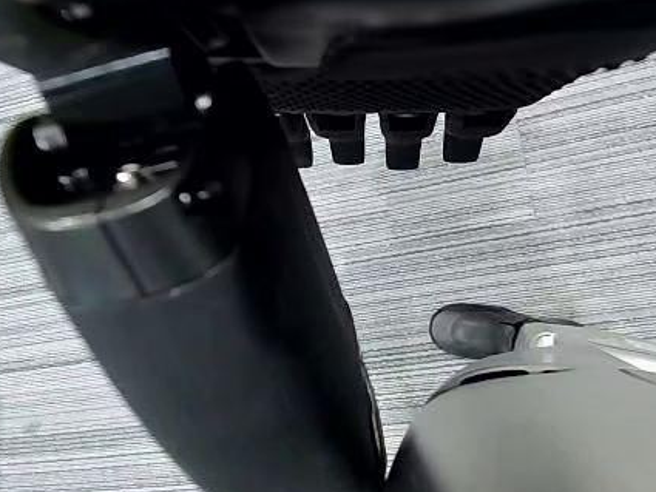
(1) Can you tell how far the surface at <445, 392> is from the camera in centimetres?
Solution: That's 13 cm.
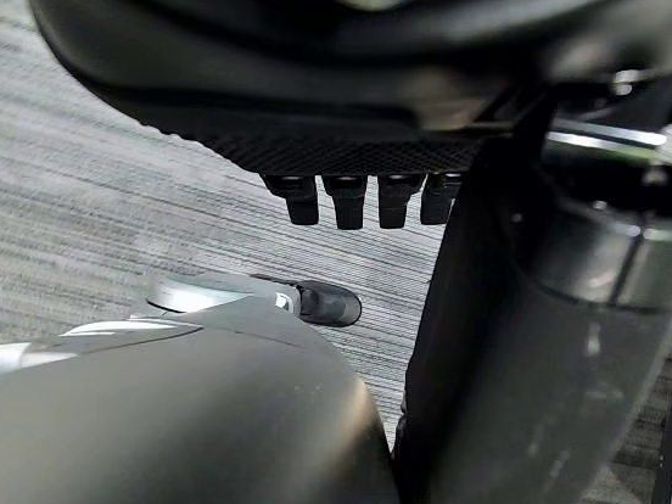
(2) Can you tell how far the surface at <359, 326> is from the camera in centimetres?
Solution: That's 60 cm.
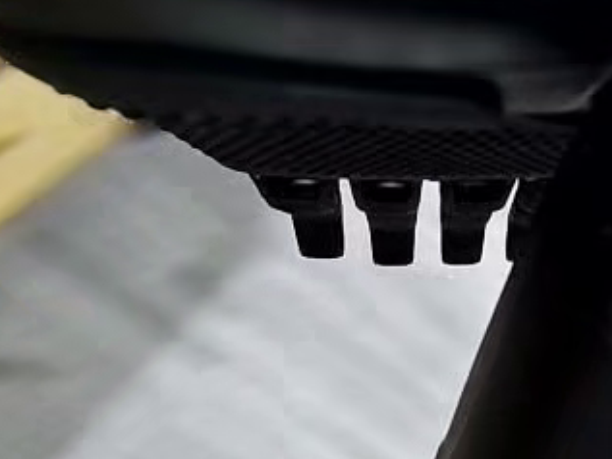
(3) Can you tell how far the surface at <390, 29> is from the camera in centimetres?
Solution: That's 5 cm.
